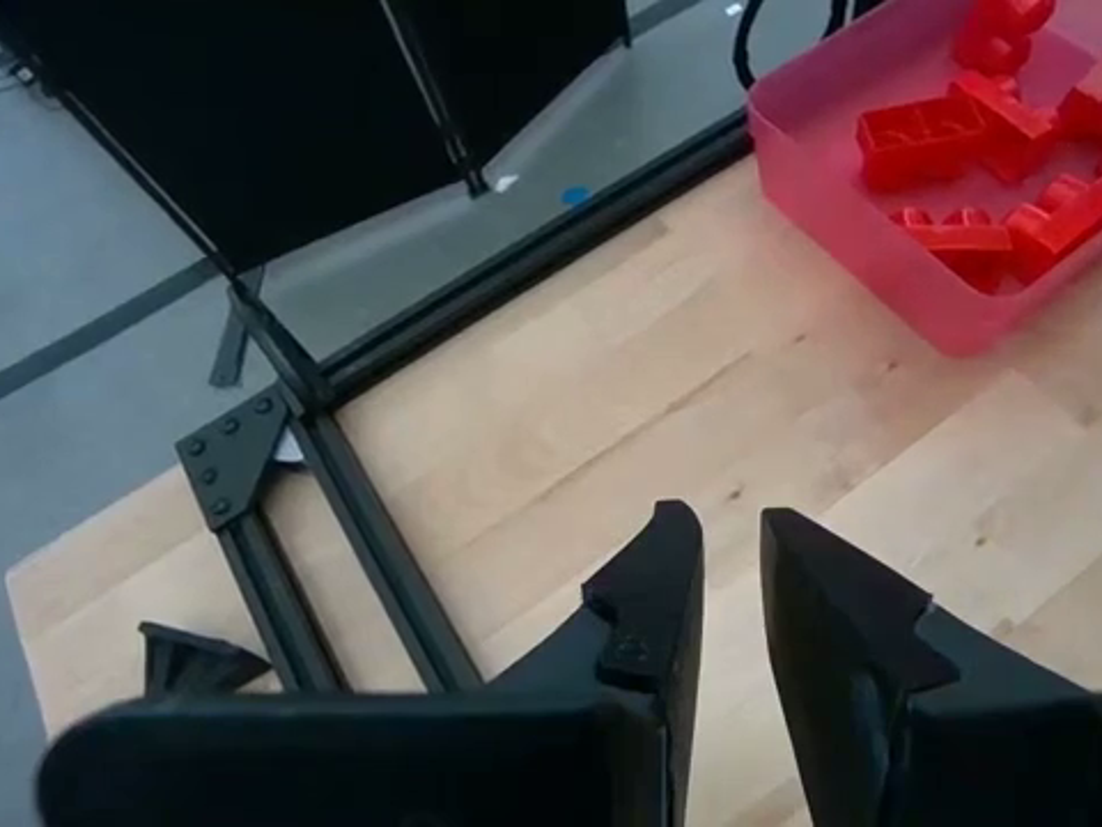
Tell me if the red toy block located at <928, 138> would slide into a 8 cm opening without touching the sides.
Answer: yes
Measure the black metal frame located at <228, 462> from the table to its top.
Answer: around 2.6 cm
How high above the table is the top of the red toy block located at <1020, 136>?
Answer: around 3.7 cm
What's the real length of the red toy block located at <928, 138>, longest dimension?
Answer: around 7.0 cm
